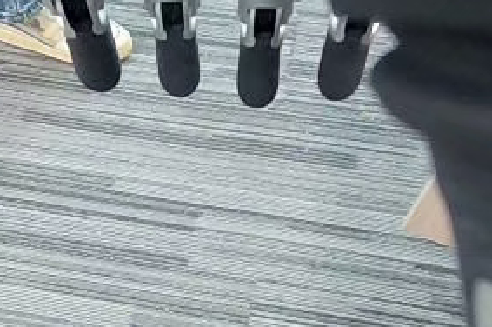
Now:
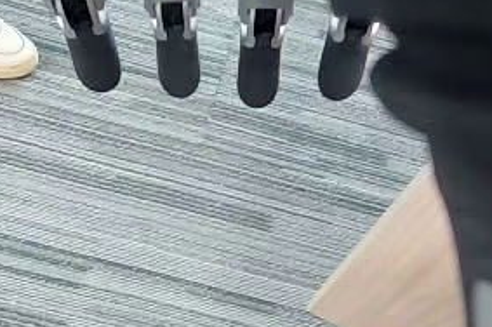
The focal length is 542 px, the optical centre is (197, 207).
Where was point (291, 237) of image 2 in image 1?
[377, 172]
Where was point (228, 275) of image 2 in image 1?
[323, 210]
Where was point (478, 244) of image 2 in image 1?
on the gripper
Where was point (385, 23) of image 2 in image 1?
on the gripper
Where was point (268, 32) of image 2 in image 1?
on the gripper
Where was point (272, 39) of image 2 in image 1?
on the gripper
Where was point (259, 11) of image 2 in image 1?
on the gripper
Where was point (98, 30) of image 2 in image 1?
on the gripper
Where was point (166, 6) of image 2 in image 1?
on the gripper
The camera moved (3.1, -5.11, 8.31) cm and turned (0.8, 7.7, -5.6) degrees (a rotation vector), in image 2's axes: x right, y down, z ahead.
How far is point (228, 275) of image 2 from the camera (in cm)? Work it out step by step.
In image 1: (323, 210)
Lens distortion: small
Without the rotation = (323, 210) rotated by (-0.8, -7.7, 5.6) degrees = (247, 226)
Disparity in y = 226 - 275 = -49 px
Pixels from centre = 226 - 207 = 19 px
Depth = (focal length * move down - pixels from centre * move ahead) / disparity = (542 * (-5.11) - 19 * 8.31) / (-49) = (-2769.62 - 157.89) / (-49) = -2927.51 / (-49) = 59.7 cm
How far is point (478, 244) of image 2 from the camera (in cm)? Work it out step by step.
In image 1: it moves with the camera, so can't triangulate
Estimated depth ≈ 7.1 cm
